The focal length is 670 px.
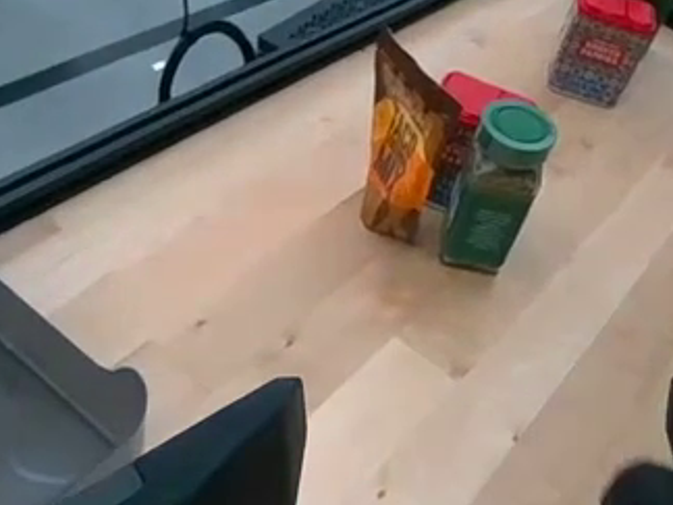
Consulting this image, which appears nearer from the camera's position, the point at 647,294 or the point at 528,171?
the point at 528,171

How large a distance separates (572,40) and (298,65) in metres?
0.231

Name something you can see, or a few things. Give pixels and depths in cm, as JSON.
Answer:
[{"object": "upright sachet", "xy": [406, 140], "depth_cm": 40.0}]

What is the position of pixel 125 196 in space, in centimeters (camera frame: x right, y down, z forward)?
(-13.0, -3.4, 44.3)

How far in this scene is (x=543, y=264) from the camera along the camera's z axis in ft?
1.473

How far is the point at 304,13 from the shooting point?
115.8 centimetres

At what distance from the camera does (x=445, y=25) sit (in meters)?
0.633

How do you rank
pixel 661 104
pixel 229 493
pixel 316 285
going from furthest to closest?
pixel 661 104
pixel 316 285
pixel 229 493

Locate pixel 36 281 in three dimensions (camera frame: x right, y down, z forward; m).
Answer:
(-0.164, 0.017, 0.392)

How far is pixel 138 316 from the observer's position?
0.385 metres

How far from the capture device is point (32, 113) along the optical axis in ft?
5.964

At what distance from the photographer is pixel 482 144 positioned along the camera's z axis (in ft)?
1.217

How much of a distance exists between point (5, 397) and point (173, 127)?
0.206 meters

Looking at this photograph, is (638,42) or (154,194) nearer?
(154,194)

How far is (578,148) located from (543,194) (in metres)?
0.074

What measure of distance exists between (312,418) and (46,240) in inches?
7.47

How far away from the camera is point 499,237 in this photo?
0.411 meters

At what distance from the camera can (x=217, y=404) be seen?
0.355 m
